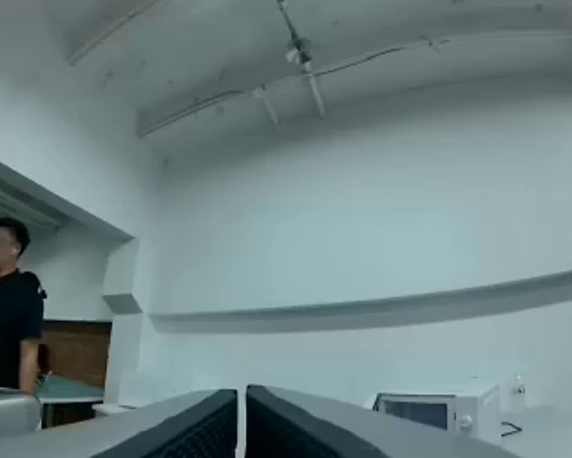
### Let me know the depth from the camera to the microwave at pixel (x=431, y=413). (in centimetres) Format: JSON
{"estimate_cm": 83.1}

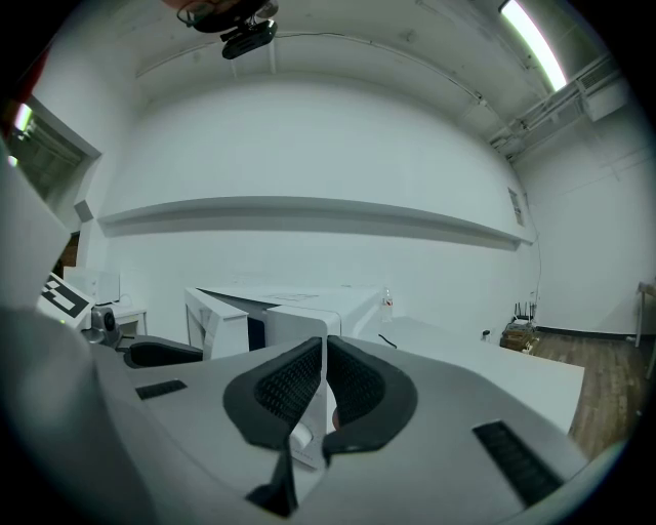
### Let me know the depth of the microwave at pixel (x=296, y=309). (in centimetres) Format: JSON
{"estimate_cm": 16.2}

